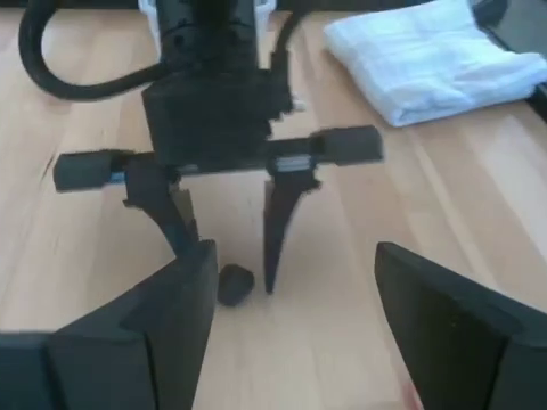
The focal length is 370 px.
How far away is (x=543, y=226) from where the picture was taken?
0.304 meters

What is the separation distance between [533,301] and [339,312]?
13.8 centimetres

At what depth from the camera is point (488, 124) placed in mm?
382

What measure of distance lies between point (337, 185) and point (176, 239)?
0.152 m

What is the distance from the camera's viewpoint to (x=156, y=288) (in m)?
0.075

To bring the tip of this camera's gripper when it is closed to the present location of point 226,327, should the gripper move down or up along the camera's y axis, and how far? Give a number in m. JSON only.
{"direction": "down", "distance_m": 0.057}

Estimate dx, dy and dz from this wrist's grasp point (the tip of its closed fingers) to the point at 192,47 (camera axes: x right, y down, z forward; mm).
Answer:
(-46, -96, 72)

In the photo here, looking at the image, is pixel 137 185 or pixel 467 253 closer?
pixel 137 185

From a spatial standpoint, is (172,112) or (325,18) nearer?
(172,112)

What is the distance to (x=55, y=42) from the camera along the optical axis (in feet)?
1.350

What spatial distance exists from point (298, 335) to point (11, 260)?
19.7cm

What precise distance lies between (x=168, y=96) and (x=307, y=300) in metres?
0.156

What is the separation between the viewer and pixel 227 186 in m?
0.301

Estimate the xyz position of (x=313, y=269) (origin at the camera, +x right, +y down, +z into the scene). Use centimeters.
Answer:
(2.8, 4.5, 26.1)

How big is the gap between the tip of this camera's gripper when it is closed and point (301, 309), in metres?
0.141

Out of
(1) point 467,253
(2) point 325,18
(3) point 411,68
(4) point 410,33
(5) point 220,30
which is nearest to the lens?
(5) point 220,30

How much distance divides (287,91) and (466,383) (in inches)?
4.85

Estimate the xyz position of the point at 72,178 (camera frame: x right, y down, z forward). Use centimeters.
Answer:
(-10.8, -1.4, 19.5)

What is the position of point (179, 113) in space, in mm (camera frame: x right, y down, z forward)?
(-40, -39, 158)

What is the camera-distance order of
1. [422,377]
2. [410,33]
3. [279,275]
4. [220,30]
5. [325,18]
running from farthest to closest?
[325,18] > [410,33] > [279,275] > [220,30] > [422,377]

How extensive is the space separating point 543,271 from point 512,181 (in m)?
0.090

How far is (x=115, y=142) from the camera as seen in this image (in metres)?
0.320

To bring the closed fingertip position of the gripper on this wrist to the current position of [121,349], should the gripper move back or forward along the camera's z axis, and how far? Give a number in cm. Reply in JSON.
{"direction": "back", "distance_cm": 5.3}

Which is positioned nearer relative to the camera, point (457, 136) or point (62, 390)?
point (62, 390)

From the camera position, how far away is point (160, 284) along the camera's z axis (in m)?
0.078

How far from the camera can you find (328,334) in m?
0.233

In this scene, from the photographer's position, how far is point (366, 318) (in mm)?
242
